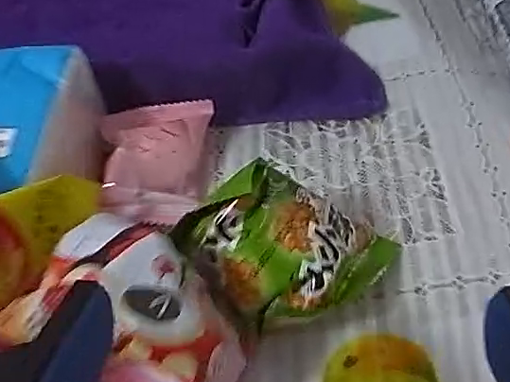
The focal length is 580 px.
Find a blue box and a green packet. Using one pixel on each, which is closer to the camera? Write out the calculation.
Blue box: at (14, 114), depth ≈ 20.8 cm
Green packet: at (272, 247), depth ≈ 18.8 cm
Compare the depths: 18.8 < 20.8
Answer: green packet
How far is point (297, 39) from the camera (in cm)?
27.3
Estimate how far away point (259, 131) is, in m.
0.279
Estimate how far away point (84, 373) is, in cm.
9.1
